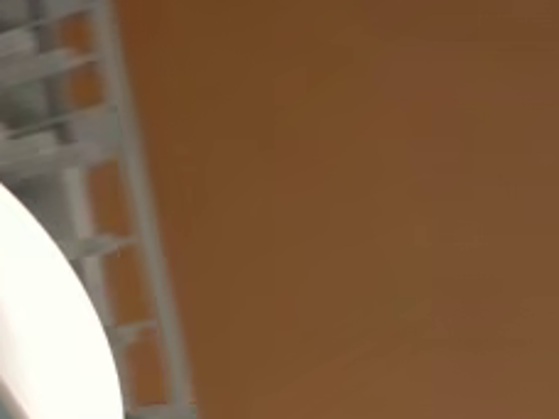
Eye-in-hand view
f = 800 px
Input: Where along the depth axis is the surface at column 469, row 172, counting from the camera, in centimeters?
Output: I'd estimate 61.7 cm.
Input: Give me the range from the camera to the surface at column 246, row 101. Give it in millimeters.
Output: Estimated at 636 mm.
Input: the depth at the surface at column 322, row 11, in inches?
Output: Depth: 24.8 in.
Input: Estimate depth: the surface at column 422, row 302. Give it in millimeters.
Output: The depth is 618 mm.
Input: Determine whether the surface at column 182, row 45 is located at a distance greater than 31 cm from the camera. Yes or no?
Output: yes
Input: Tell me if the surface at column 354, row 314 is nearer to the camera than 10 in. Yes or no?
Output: no
